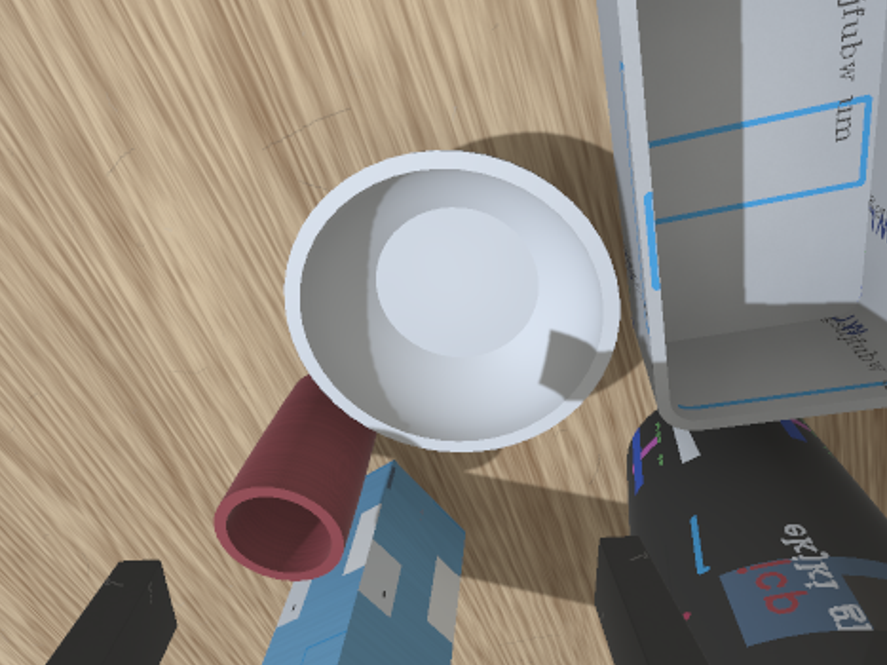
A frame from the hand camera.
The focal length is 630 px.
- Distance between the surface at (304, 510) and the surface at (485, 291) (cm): 9 centimeters
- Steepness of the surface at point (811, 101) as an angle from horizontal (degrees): 0 degrees
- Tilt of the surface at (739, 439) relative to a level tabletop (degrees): 84 degrees
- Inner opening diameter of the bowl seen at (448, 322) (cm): 8 centimeters
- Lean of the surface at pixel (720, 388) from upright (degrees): 0 degrees
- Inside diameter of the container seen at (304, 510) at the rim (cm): 3 centimeters
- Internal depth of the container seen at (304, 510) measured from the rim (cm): 5 centimeters
